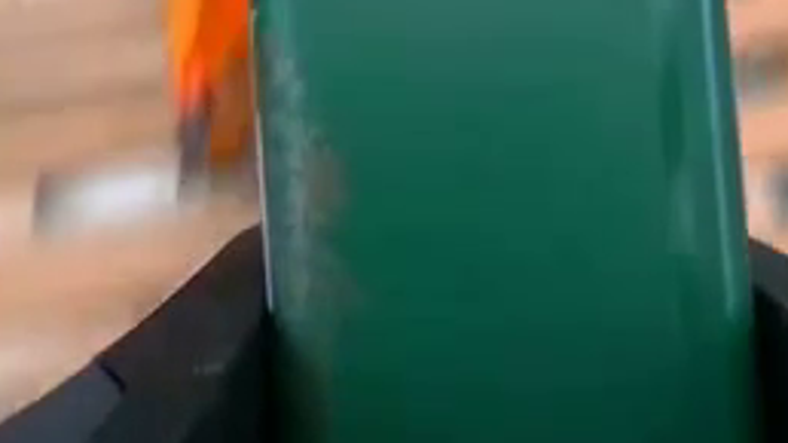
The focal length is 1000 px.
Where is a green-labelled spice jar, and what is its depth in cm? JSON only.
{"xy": [505, 151], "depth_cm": 8.2}
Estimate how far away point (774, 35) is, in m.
0.220
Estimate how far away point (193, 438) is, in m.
0.066
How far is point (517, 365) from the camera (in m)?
0.081
